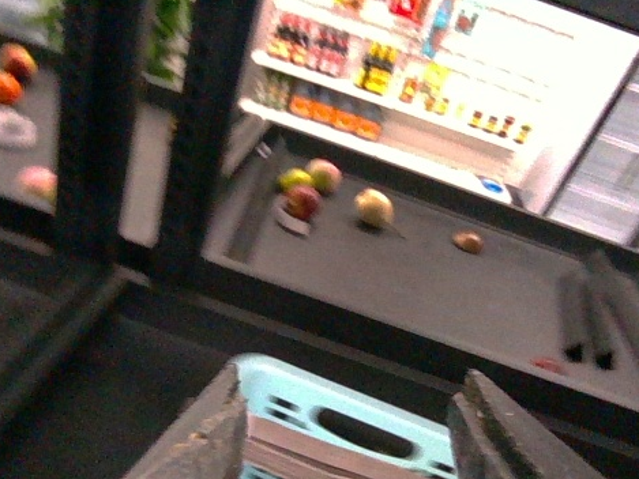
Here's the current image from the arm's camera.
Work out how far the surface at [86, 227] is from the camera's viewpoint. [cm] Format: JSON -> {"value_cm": 78.0}
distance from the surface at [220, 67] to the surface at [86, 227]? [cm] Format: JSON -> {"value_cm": 30.9}
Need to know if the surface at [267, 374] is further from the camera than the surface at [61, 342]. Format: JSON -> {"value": false}
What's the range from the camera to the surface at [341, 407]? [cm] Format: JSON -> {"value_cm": 52.3}
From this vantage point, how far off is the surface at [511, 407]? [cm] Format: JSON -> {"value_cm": 8.9}
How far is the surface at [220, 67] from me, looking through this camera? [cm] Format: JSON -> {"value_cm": 67.2}
